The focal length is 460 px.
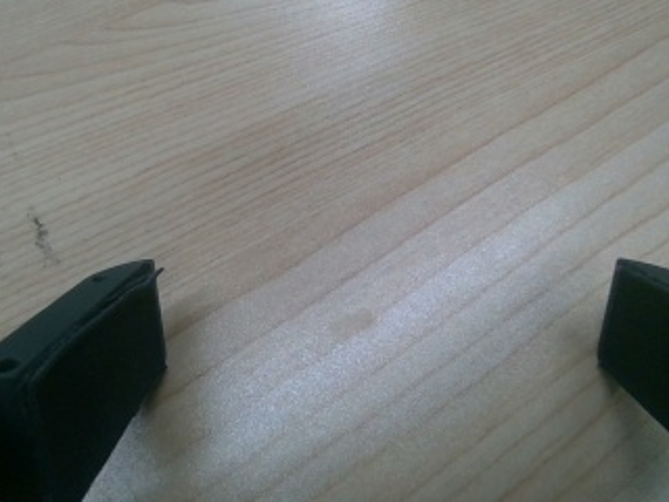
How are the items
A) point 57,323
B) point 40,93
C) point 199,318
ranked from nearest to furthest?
point 57,323
point 199,318
point 40,93

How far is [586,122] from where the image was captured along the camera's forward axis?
0.125m

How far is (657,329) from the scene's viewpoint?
2.88 inches

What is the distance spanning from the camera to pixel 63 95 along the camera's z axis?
0.130m

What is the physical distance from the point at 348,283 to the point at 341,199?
2.3cm

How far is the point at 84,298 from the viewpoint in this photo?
0.071 meters

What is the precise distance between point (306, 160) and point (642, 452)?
0.321 ft

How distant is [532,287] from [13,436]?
0.323ft

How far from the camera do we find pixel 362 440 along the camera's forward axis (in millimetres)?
89

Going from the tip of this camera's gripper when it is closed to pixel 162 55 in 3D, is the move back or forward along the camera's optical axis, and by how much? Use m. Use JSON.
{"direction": "forward", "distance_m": 0.023}

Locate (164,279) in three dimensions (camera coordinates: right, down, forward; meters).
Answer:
(-0.039, 0.007, 0.105)

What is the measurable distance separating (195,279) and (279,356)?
27 millimetres

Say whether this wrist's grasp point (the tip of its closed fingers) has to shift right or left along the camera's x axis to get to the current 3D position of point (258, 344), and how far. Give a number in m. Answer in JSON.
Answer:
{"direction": "left", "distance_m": 0.025}

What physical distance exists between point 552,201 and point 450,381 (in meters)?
0.054

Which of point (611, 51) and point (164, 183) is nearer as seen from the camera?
point (164, 183)

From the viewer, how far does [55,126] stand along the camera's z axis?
12.5 centimetres

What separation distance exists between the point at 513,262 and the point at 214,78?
0.097 m

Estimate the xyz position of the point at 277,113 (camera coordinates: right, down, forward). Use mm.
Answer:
(-16, -38, 127)

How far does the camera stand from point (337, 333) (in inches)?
3.89

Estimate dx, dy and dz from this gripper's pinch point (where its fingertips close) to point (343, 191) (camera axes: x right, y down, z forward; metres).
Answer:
(-0.006, -0.023, 0.001)

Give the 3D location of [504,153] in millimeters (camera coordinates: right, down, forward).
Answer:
(45, -26, 120)

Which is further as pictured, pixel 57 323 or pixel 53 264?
pixel 53 264

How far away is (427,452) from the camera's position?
0.289 feet

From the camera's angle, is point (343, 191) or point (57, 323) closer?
point (57, 323)

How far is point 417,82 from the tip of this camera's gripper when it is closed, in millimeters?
61

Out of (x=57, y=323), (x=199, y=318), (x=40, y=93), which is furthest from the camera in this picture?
(x=40, y=93)

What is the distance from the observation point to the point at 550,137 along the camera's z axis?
123 millimetres
